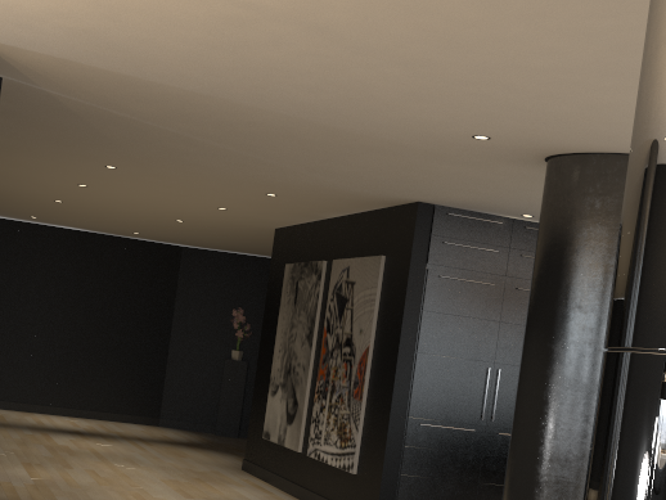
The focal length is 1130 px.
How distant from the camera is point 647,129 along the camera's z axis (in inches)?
68.8

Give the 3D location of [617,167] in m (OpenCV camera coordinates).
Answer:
(1.57, -0.45, 6.51)

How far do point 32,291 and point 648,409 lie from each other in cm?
1531

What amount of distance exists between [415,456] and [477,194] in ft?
7.19

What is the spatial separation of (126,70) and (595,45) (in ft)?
8.09

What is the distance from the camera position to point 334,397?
33.5 ft

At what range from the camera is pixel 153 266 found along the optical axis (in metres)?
16.8

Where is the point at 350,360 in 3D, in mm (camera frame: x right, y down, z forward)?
(152, 976, 10006)

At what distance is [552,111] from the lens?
5.71 metres

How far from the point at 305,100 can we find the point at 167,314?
11090 mm

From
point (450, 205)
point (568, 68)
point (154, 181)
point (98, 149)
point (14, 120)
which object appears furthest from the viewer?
point (154, 181)

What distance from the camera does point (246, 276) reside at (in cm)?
1699

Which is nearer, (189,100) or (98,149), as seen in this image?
(189,100)

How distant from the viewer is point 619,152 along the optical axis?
256 inches

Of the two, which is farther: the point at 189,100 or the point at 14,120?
the point at 14,120

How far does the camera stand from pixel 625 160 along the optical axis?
6.50 m

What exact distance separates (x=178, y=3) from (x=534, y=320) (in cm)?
308

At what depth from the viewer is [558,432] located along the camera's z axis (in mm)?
6438

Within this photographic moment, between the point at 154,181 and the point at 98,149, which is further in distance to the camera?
the point at 154,181

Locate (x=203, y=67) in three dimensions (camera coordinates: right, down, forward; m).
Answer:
(-0.64, -0.89, 5.64)

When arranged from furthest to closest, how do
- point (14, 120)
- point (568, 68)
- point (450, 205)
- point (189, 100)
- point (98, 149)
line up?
point (450, 205)
point (98, 149)
point (14, 120)
point (189, 100)
point (568, 68)

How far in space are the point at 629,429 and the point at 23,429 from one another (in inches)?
502

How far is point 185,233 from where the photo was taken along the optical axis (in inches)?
583
